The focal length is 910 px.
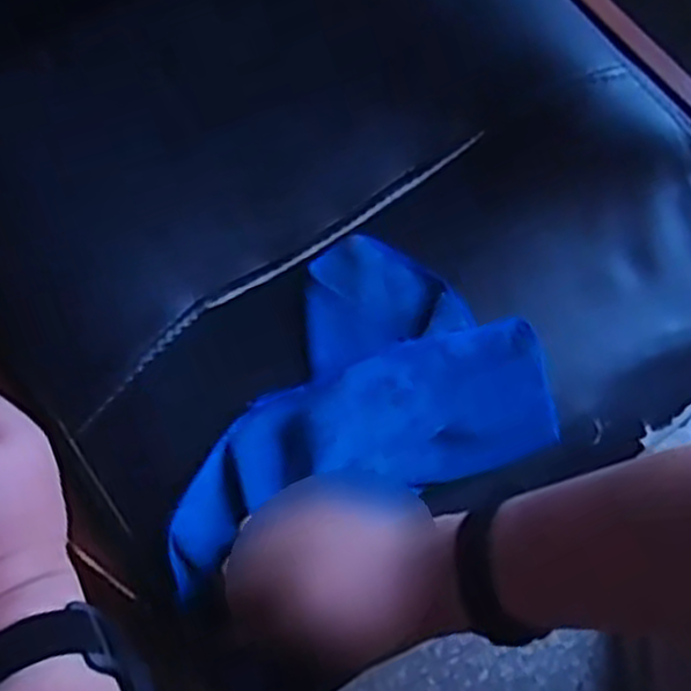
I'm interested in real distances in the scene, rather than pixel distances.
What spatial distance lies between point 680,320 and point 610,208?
0.299 feet

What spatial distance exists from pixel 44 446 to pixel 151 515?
200 millimetres

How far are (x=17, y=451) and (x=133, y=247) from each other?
12.14 inches

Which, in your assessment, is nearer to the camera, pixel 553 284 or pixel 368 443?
pixel 368 443

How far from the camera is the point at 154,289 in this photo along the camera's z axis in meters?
0.64

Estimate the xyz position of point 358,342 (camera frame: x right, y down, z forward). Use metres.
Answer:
(0.008, -0.002, 0.595)

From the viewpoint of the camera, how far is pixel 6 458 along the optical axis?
14.48 inches

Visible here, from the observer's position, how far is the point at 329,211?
0.65 m

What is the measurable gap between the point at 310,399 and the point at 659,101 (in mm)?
337

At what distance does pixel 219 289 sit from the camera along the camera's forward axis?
2.038ft

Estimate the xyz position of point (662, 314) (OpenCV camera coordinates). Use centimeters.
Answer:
(22.0, -2.2, 61.8)

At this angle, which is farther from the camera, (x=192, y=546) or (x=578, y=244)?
(x=578, y=244)

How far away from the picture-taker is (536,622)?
448mm

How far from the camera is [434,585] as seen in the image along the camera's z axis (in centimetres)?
48.7

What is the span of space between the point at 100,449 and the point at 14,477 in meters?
0.21

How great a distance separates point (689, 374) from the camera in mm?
623

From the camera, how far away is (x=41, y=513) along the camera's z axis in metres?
0.38

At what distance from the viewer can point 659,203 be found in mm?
624

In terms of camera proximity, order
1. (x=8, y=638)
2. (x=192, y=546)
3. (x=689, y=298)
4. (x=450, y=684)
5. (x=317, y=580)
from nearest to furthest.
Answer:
(x=8, y=638) → (x=317, y=580) → (x=192, y=546) → (x=689, y=298) → (x=450, y=684)

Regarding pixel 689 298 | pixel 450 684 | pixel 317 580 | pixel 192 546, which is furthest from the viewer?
pixel 450 684

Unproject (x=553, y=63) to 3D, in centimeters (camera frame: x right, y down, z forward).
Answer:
(15.7, -21.3, 66.9)

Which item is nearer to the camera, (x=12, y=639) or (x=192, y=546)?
(x=12, y=639)

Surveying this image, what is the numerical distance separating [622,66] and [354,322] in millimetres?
284
